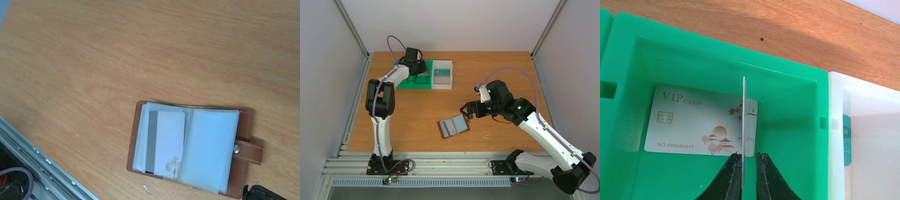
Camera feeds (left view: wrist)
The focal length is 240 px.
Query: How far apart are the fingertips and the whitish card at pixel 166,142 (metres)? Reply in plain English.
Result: The distance separating the whitish card at pixel 166,142 from the fingertips is 0.230 m.
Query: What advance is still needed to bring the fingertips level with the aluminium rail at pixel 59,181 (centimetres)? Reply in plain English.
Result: In the pointing direction, the distance still to close between the jaws and the aluminium rail at pixel 59,181 is 25.4 cm.
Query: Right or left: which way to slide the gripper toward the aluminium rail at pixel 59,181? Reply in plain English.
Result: In the photo, the aluminium rail at pixel 59,181 is found to the left of the gripper.
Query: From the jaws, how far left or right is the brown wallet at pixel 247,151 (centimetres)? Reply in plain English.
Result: The side offset from the fingertips to the brown wallet at pixel 247,151 works out to 12.8 cm to the right.
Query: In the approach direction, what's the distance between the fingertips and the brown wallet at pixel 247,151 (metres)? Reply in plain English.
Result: The along-axis distance from the fingertips to the brown wallet at pixel 247,151 works out to 0.151 m.
